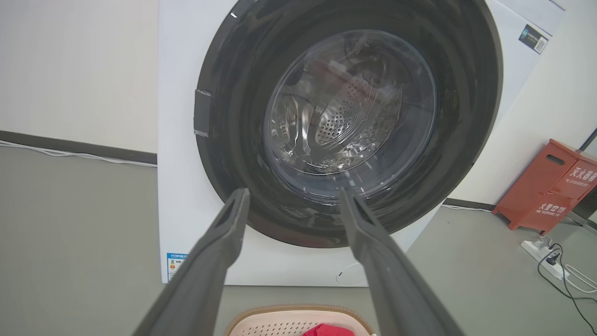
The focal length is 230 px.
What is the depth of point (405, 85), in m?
0.379
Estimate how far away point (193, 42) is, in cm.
28.5
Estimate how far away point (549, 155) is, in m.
1.048
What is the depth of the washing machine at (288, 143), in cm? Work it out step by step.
Physical span ≈ 54.9 cm
Edge pixels: (158, 143), (484, 143)
Span in pixels = 484 - 158 = 326 px
Distance from the camera = focal length * physical span / span in pixels = 230 * 54.9 / 326 = 38.7 cm
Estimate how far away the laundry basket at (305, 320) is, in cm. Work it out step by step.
Physical span ≈ 25.6 cm
Edge pixels: (232, 320), (364, 320)
Span in pixels = 364 - 232 = 132 px
Distance from the camera = focal length * physical span / span in pixels = 230 * 25.6 / 132 = 44.6 cm
